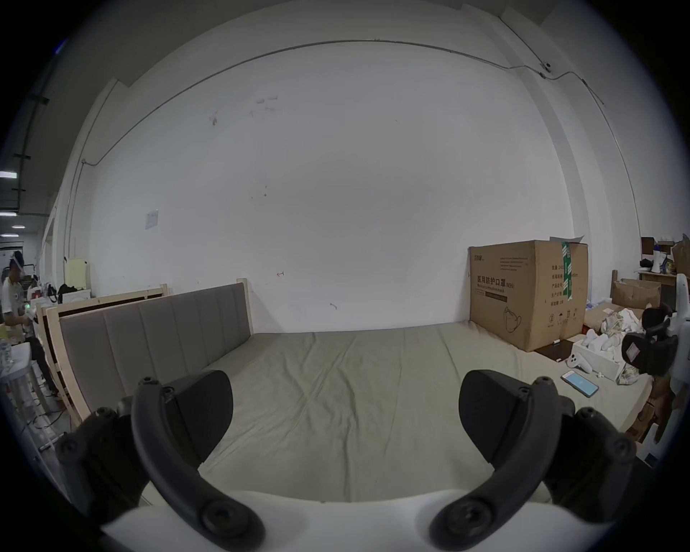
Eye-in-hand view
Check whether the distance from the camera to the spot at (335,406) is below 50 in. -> yep
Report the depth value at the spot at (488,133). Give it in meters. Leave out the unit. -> 1.121
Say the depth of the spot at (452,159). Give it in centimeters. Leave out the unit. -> 118.2
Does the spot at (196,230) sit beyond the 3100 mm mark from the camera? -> nope
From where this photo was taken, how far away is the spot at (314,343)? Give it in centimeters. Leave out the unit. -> 109.6
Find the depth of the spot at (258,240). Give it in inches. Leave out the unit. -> 51.1
